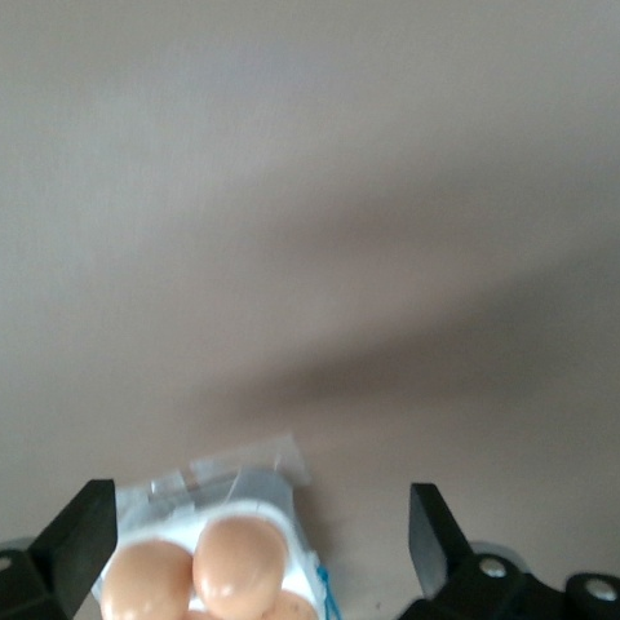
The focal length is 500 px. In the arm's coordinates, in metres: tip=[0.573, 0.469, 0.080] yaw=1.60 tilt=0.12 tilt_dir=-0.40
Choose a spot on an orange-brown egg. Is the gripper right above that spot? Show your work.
Orange-brown egg: at (295, 601)
Where the gripper would land: (285, 394)
Error right in the image ≈ 0.005 m
Error up in the image ≈ -0.088 m
Image right, in the arm's axes = (cos(yaw), sin(yaw)) = (cos(1.60), sin(1.60)) = (-0.029, 1.000)
Image up, in the arm's axes = (-sin(yaw), cos(yaw)) = (-1.000, -0.029)
Move = error right × image right + error up × image up = 0.005 × (-0.029, 1.000) + (-0.088) × (-1.000, -0.029) = (0.088, 0.008) m
New position = tip + move = (0.573, 0.469) + (0.088, 0.008) = (0.661, 0.477) m
Distance to move = √(0.088² + 0.008²) = 0.088 m
Lined up (within 0.02 m)? 0.088 ≥ 0.02, so no
